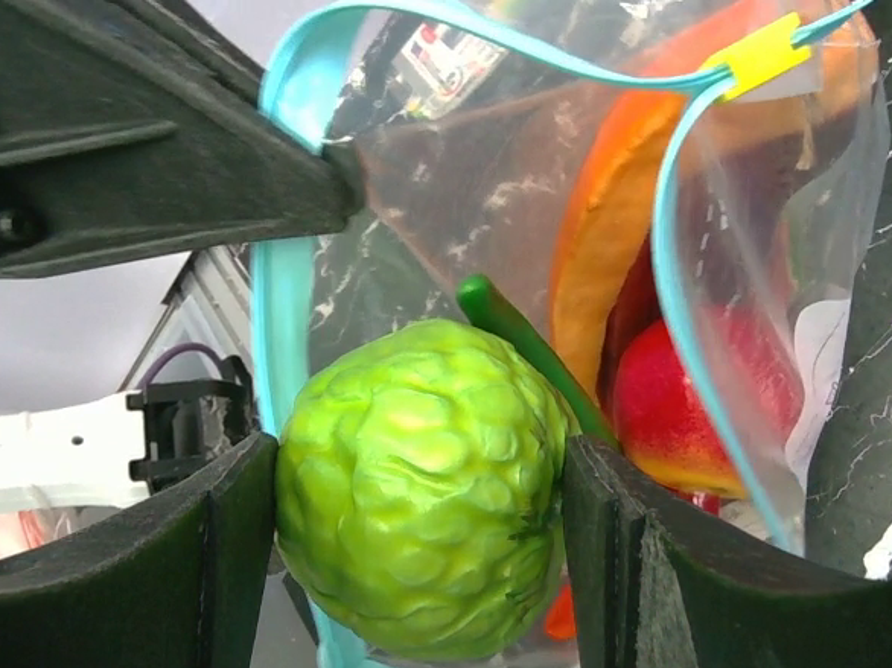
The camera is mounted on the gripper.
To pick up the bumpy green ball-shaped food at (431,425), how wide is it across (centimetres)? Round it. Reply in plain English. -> I'd put it at 6 cm.
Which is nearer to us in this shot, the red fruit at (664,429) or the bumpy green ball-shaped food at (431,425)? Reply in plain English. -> The bumpy green ball-shaped food is closer to the camera.
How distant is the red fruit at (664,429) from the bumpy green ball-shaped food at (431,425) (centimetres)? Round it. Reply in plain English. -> I'd say 12 cm.
